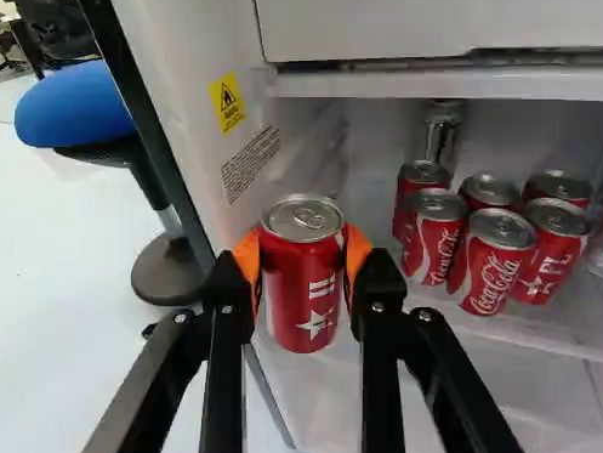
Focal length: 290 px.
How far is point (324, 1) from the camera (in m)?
0.165
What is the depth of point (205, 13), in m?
0.152
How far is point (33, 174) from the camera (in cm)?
152.6
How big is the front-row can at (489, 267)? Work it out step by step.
Actual size ~ 11.0 cm
Opposite edges: (473, 313), (509, 211)
Apparent size = sqrt((509 - 473)**2 + (313 - 211)**2) = 108 px
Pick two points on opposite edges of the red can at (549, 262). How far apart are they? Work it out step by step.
Actual size ~ 10.6 cm
Opposite edges: (542, 303), (560, 201)
Apparent size = sqrt((560 - 542)**2 + (303 - 201)**2) = 104 px
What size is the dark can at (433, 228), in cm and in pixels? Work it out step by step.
Actual size ~ 10.8 cm
Opposite edges: (429, 285), (437, 188)
Apparent size = sqrt((437 - 429)**2 + (285 - 188)**2) = 97 px
